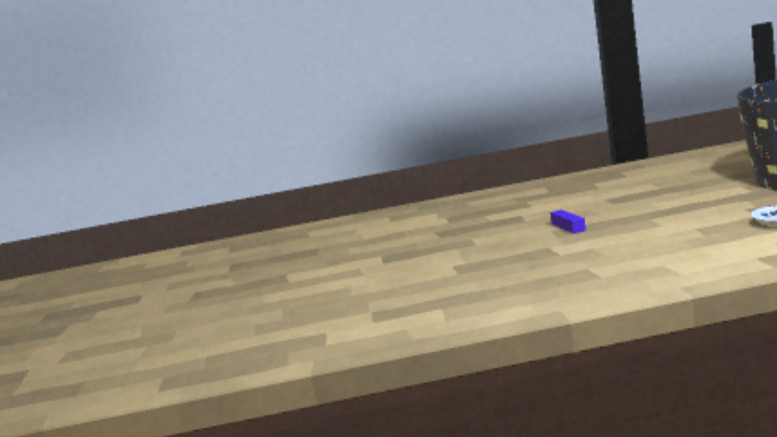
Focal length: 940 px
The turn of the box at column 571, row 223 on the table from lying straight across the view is 75 deg.
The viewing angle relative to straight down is 77 deg.
